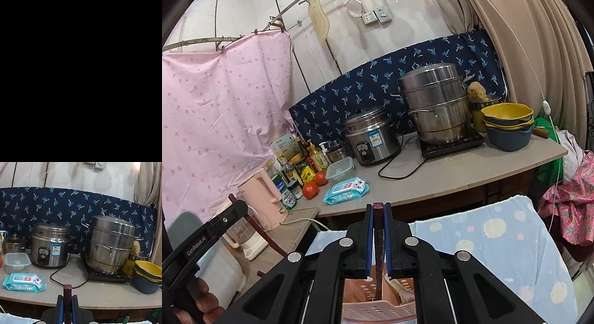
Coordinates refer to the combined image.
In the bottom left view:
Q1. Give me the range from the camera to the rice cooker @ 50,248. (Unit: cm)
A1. 75.7 cm.

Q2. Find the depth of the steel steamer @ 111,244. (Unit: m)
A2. About 0.723 m.

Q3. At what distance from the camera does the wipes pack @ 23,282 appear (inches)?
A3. Its depth is about 21.0 in.

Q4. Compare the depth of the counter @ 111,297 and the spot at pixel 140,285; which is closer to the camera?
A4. the counter @ 111,297

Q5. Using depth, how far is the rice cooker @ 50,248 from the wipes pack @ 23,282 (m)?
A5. Looks like 0.275 m.

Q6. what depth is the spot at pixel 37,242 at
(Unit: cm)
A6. It's about 76.2 cm away.

